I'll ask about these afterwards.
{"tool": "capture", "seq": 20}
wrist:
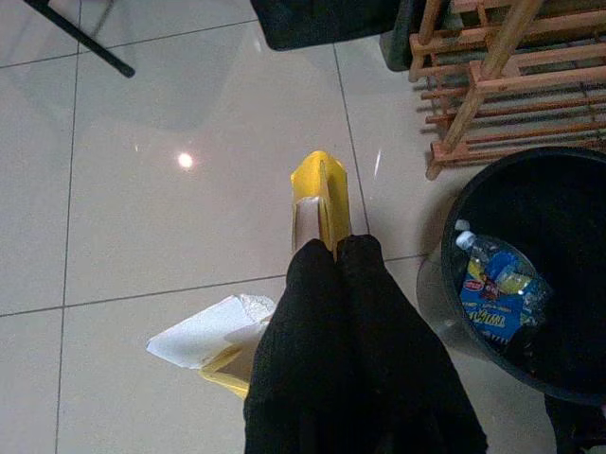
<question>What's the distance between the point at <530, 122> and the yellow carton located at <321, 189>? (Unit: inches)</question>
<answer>My estimate is 29.2 in.</answer>
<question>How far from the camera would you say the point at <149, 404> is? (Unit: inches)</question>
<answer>About 27.4 in from the camera.</answer>
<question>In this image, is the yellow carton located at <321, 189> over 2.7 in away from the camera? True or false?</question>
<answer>True</answer>
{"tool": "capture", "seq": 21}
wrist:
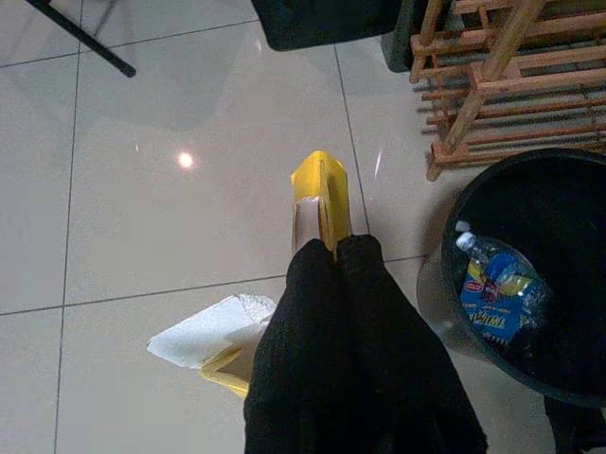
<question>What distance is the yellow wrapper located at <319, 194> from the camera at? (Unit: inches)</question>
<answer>Close to 5.0 in.</answer>
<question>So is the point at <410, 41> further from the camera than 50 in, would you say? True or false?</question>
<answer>False</answer>
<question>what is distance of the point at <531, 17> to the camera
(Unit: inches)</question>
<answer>Roughly 13.8 in from the viewpoint.</answer>
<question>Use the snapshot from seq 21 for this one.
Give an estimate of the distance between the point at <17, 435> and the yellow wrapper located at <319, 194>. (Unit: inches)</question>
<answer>My estimate is 35.1 in.</answer>
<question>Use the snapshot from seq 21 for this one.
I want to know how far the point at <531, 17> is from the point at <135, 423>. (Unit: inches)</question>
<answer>It's about 32.3 in.</answer>
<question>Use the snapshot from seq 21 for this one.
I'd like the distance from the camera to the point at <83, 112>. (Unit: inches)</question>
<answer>It's 33.5 in away.</answer>
